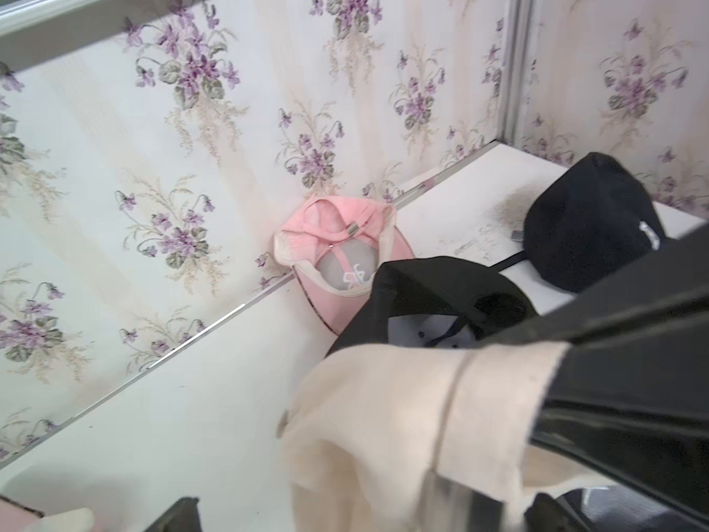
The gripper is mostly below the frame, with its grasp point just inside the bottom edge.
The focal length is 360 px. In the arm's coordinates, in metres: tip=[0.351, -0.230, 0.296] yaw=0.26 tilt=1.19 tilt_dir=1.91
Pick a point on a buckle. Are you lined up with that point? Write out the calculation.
Buckle: pixel (461, 519)
Going straight down, the gripper lands at: (366, 514)
Offset right in the picture ≈ 0.025 m
Offset up in the picture ≈ -0.004 m
Picture right, in the arm's axes = (cos(yaw), sin(yaw)) = (cos(0.26), sin(0.26)) = (0.966, 0.257)
Picture up, in the arm's axes = (-sin(yaw), cos(yaw)) = (-0.257, 0.966)
Move = offset right × picture right + offset up × picture up = 0.025 × (0.966, 0.257) + (-0.004) × (-0.257, 0.966) = (0.025, 0.003) m
New position = tip + move = (0.351, -0.230) + (0.025, 0.003) = (0.376, -0.227) m
Length of the move = √(0.025² + 0.003²) = 0.025 m
Lined up (within 0.02 m)? 0.025 ≥ 0.02, so no
